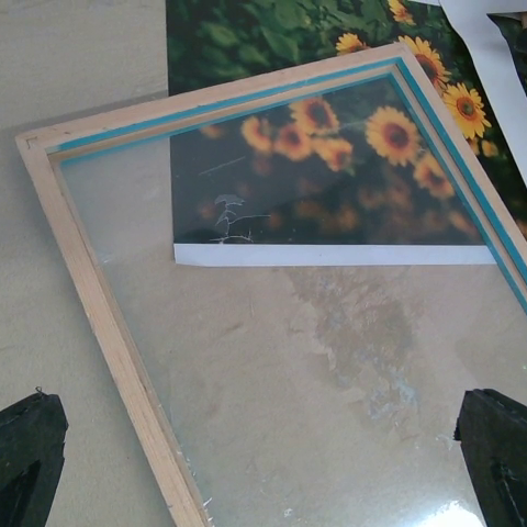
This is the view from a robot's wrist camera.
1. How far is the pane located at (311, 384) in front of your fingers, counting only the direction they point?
157 mm forward.
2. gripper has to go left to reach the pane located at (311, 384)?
no
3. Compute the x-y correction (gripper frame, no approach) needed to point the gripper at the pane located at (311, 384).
35 mm right / 128 mm down.
